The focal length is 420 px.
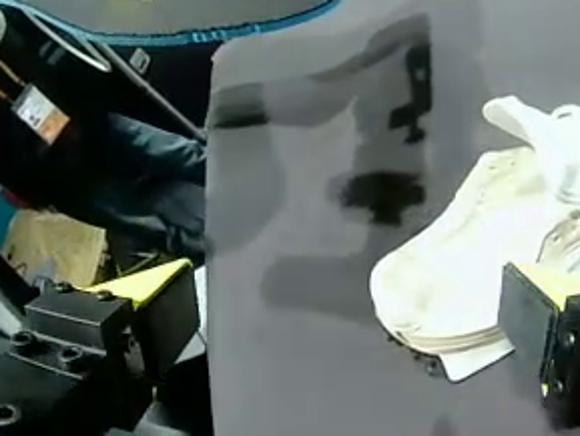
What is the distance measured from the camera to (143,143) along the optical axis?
4.373 ft

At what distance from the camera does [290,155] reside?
0.575m

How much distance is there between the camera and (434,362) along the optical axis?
322mm

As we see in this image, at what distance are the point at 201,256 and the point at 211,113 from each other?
0.755 m

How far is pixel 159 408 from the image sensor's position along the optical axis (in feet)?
2.444

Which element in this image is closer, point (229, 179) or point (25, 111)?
point (229, 179)

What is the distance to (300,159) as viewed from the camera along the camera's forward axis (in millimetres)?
557

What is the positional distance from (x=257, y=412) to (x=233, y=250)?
0.219m

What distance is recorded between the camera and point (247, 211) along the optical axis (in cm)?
57.5

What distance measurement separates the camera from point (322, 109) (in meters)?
0.582

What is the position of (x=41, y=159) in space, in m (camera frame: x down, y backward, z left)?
(-0.128, -1.126, 0.755)

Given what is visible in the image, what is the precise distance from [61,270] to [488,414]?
203.4 centimetres

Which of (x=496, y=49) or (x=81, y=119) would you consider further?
(x=81, y=119)

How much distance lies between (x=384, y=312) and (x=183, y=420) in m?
0.658

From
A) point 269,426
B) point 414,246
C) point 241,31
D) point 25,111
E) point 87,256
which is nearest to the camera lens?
point 241,31

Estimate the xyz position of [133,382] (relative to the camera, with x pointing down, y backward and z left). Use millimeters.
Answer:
(36, -82, 33)

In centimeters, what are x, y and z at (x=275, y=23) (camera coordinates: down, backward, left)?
(-7.4, -15.1, 0.7)

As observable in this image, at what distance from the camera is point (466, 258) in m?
0.275

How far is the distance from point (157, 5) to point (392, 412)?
13.06 inches

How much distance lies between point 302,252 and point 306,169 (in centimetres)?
12.0

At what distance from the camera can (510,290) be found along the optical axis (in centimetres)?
10.5

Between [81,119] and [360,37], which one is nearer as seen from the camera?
[360,37]

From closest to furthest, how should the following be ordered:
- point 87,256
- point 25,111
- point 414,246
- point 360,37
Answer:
point 414,246 → point 360,37 → point 25,111 → point 87,256
